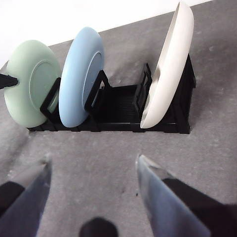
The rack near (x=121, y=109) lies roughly 13.8 inches from the fingertips.
